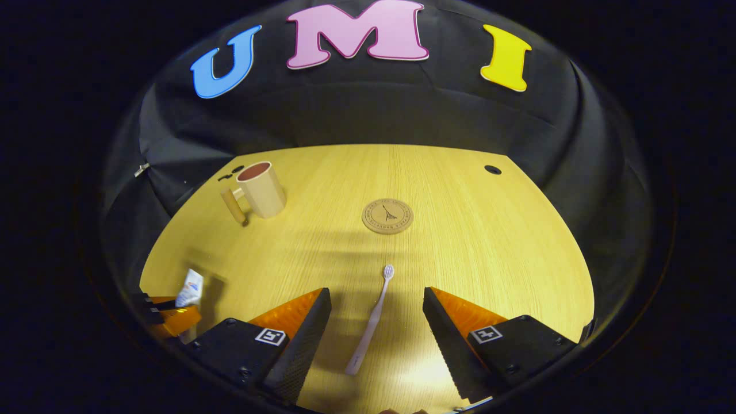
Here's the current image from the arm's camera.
For this image, determine the depth of the surface at <271, 151>. In millimetres, please.
603 millimetres, roughly.
camera to the toothbrush at <371, 322> distance pls
In millimetres, please.
The camera is 192 millimetres from the toothbrush at <371, 322>.
Which is more close to camera, the surface at <489, 194> or the surface at <334, 320>?
I'd say the surface at <334, 320>.
Depth to the coaster at <387, 216>, please. In millimetres, please.
341 millimetres from the camera.
How far is the surface at <299, 85> from me, looking through this camera in millimetres?
It's about 376 millimetres away.
Next, the distance between the coaster at <387, 216> and the toothbrush at <371, 322>. In millimetres, please.
Straight line: 211 millimetres.
How much distance separates the camera from the surface at <452, 246> in millimetres?
Roughly 277 millimetres.
What distance is the surface at <343, 138> from the camera at in millimetres?
563 millimetres or so.
